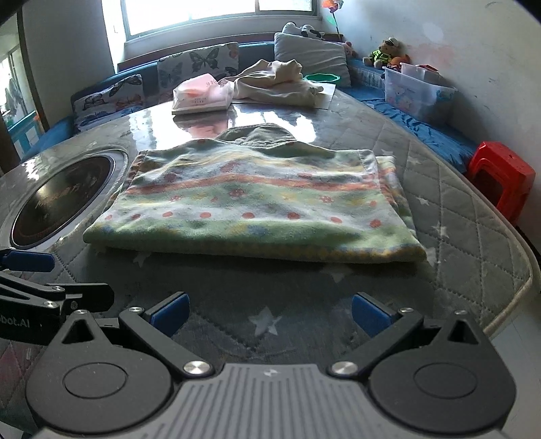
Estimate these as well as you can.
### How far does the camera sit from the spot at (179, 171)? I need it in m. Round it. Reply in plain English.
In this image, the depth of the spot at (179, 171) is roughly 0.26 m.

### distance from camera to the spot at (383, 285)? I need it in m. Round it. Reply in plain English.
From the lens, the spot at (383, 285) is about 0.18 m away.

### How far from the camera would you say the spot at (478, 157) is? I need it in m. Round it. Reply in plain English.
The spot at (478, 157) sits 0.81 m from the camera.

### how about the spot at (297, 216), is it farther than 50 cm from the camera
Nope

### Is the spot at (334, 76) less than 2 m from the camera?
Yep

